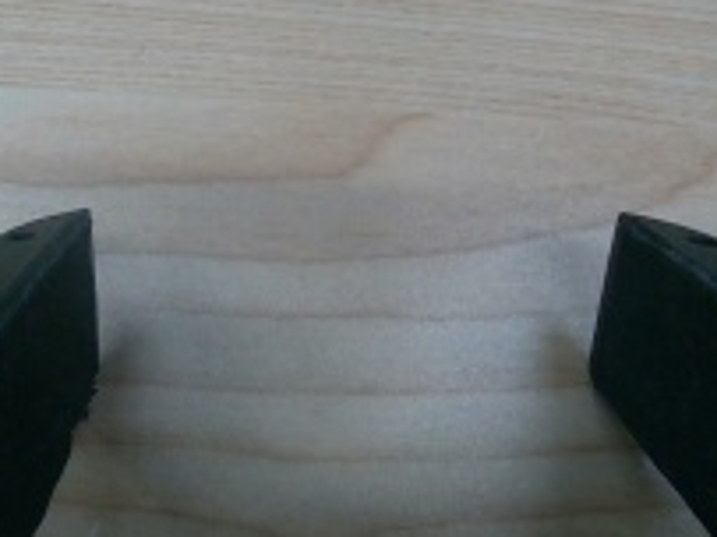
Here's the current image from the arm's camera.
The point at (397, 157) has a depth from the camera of 13 cm.
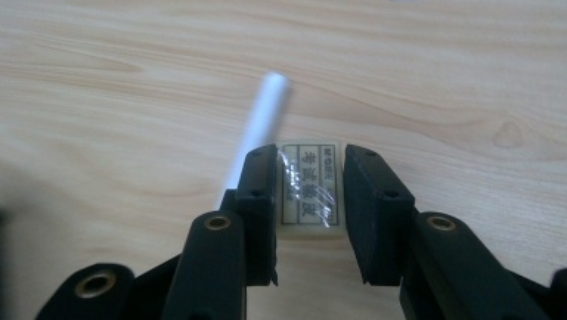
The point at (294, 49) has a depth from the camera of 18 cm.
